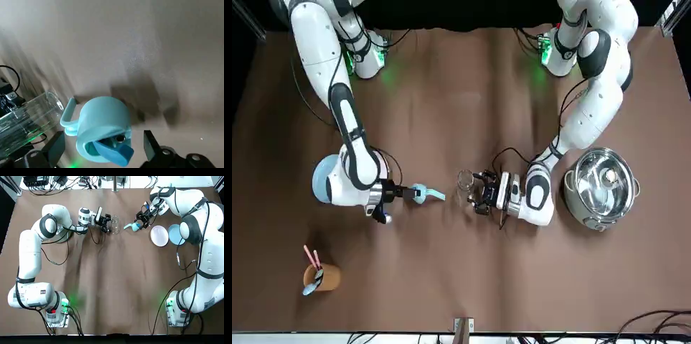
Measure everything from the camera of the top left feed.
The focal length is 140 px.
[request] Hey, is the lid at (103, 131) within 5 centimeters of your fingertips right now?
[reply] Yes.
